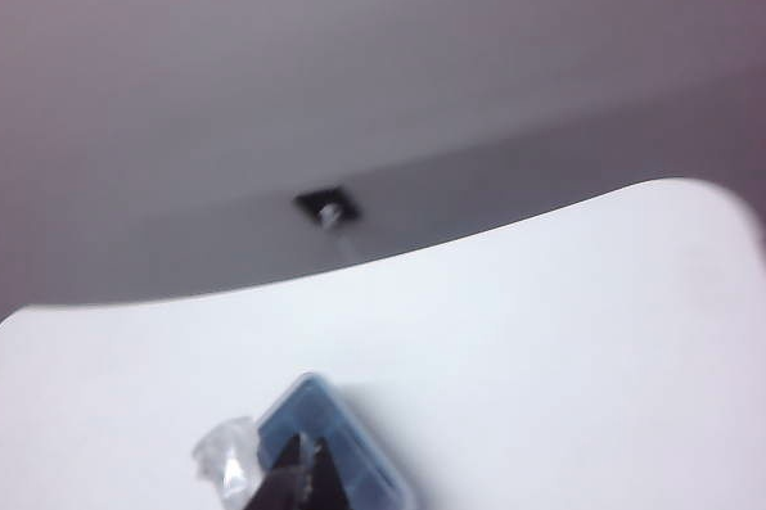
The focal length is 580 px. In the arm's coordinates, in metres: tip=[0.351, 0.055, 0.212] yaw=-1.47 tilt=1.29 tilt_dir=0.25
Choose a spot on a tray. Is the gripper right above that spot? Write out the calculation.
Tray: pixel (355, 466)
Spot straight below the gripper: below the picture
Offset right in the picture ≈ -0.113 m
Offset up in the picture ≈ 0.077 m
Picture right, in the arm's axes = (cos(yaw), sin(yaw)) = (cos(-1.47), sin(-1.47)) = (0.101, -0.995)
Picture up, in the arm's axes = (-sin(yaw), cos(yaw)) = (0.995, 0.101)
Move = offset right × picture right + offset up × picture up = -0.113 × (0.101, -0.995) + 0.077 × (0.995, 0.101) = (0.065, 0.120) m
New position = tip + move = (0.351, 0.055) + (0.065, 0.120) = (0.416, 0.175) m
Distance to move = √(0.065² + 0.120²) = 0.136 m
Lined up (within 0.02 m)? 0.136 ≥ 0.02, so no
